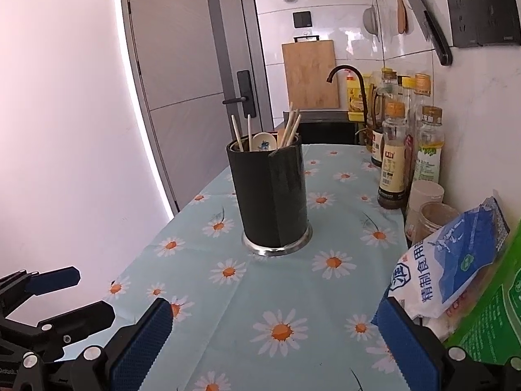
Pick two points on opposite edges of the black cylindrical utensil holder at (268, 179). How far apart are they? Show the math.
Real span: about 10.0 cm
Opposite edges: (237, 199), (305, 191)
Apparent span = sqrt((305 - 237)^2 + (199 - 191)^2) = 68 px
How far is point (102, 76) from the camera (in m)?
1.106
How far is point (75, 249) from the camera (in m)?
1.169
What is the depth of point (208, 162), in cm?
159.7
